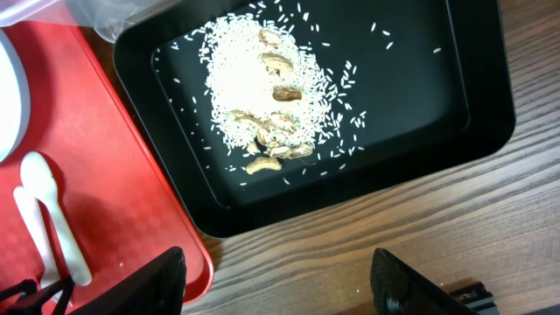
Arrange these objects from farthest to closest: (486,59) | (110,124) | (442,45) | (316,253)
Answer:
(316,253) > (110,124) > (442,45) > (486,59)

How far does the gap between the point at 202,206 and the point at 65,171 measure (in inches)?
5.91

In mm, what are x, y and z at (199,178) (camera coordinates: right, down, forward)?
(-74, 21, 272)

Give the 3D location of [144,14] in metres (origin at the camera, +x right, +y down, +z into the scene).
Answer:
(-0.110, -0.118, 0.233)

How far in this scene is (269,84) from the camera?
242 mm

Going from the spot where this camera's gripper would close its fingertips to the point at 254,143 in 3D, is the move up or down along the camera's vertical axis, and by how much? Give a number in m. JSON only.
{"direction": "up", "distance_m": 0.047}

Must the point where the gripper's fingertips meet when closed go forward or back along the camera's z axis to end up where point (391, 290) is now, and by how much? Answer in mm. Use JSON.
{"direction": "back", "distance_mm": 17}

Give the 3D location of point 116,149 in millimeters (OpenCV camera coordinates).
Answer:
(-156, -7, 275)

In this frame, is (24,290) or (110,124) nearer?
(110,124)

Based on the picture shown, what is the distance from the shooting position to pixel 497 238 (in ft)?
0.914

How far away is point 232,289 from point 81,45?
0.924 ft

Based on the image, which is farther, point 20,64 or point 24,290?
point 24,290

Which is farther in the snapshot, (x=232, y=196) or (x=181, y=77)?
(x=232, y=196)

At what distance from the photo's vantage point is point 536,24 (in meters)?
0.223

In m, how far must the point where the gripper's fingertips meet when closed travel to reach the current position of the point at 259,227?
0.159

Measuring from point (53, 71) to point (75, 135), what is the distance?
0.060 m

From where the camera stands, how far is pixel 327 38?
0.233 meters

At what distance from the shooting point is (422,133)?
251mm

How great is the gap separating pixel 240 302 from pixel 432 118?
277 millimetres

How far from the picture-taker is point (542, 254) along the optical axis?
28.0cm

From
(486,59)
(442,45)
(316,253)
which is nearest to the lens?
(486,59)

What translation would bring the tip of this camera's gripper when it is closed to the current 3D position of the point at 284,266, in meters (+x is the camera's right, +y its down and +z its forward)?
(0.008, 0.083, 0.209)

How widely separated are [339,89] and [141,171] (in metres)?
0.205

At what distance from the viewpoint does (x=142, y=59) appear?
238mm

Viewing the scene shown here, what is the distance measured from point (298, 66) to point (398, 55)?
8.3cm

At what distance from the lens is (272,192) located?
27.7cm

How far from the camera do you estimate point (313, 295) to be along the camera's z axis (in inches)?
12.29
